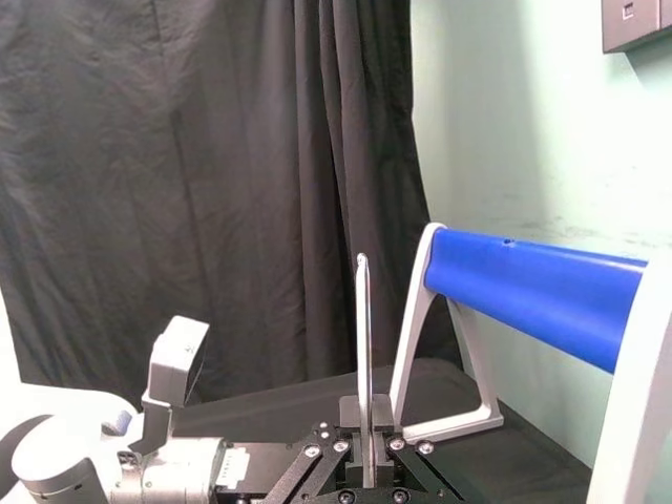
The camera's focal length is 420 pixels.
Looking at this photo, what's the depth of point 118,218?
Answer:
122.5 cm
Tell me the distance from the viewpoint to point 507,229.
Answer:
96.9 cm
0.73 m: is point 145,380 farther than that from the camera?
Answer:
Yes
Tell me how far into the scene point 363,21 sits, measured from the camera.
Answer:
89.5 cm
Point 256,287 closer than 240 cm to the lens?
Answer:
Yes
